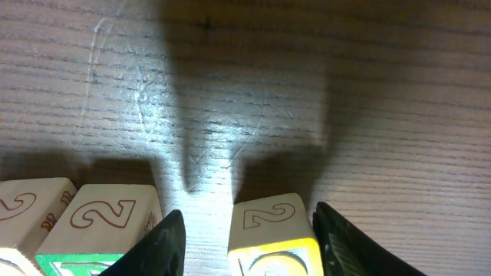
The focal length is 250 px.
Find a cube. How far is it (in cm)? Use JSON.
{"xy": [273, 244], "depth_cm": 8.8}
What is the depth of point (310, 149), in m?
0.09
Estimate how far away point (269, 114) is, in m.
0.09
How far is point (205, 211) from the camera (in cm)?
11.2
